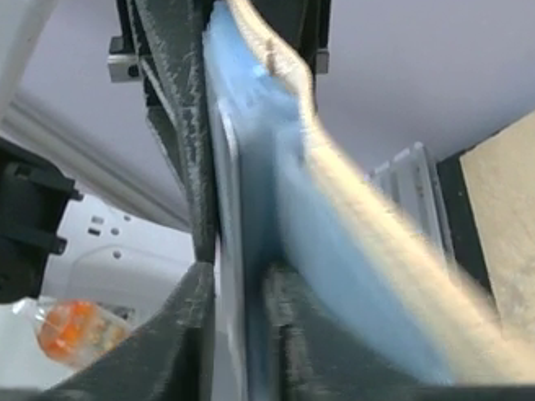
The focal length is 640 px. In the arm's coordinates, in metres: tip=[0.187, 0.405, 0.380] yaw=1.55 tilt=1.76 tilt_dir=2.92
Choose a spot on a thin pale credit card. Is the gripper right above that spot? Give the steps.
Thin pale credit card: pixel (235, 211)
Going straight down, the gripper lands: below the picture
Offset right in the picture ≈ 0.017 m
Offset up in the picture ≈ -0.009 m (as if seen from straight overhead; perspective puts the point's pixel above the landing spot)
Picture right, in the arm's axes = (cos(yaw), sin(yaw)) = (cos(1.55), sin(1.55)) = (0.021, 1.000)
Picture up, in the arm's axes = (-sin(yaw), cos(yaw)) = (-1.000, 0.021)
Move = offset right × picture right + offset up × picture up = 0.017 × (0.021, 1.000) + (-0.009) × (-1.000, 0.021) = (0.009, 0.017) m
Target = tip + move = (0.187, 0.405) + (0.009, 0.017) = (0.196, 0.422) m
Length of the move = √(0.009² + 0.017²) = 0.019 m
Lined up (within 0.02 m)? 0.019 < 0.02, so yes
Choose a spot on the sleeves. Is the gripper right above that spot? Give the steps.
Sleeves: pixel (286, 186)
Going straight down, the gripper lands: below the picture
Offset right in the picture ≈ 0.029 m
Offset up in the picture ≈ -0.011 m (as if seen from straight overhead; perspective puts the point's pixel above the landing spot)
Picture right, in the arm's axes = (cos(yaw), sin(yaw)) = (cos(1.55), sin(1.55)) = (0.021, 1.000)
Picture up, in the arm's axes = (-sin(yaw), cos(yaw)) = (-1.000, 0.021)
Move = offset right × picture right + offset up × picture up = 0.029 × (0.021, 1.000) + (-0.011) × (-1.000, 0.021) = (0.012, 0.029) m
Target = tip + move = (0.187, 0.405) + (0.012, 0.029) = (0.199, 0.434) m
Length of the move = √(0.012² + 0.029²) = 0.031 m
Lined up (within 0.02 m)? 0.031 ≥ 0.02, so no
